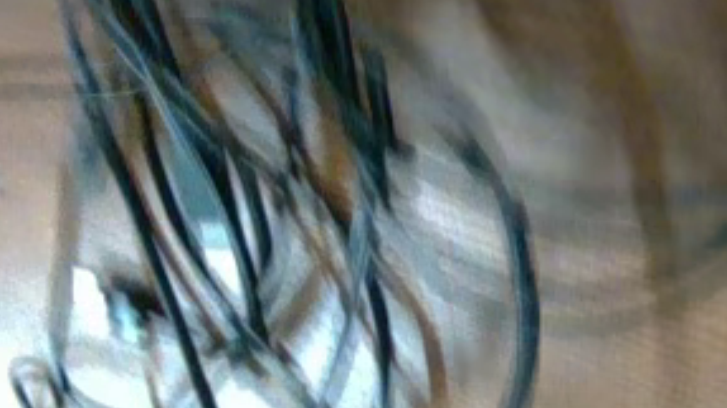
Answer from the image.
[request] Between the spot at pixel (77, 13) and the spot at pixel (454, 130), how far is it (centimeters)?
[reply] 13.5
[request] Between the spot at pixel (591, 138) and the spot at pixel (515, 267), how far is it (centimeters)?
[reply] 3.0
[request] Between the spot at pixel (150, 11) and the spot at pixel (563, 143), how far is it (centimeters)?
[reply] 12.1
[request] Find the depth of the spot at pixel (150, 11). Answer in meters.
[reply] 0.217
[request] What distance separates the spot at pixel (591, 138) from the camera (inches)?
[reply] 5.5
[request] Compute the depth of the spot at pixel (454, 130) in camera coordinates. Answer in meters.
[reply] 0.159
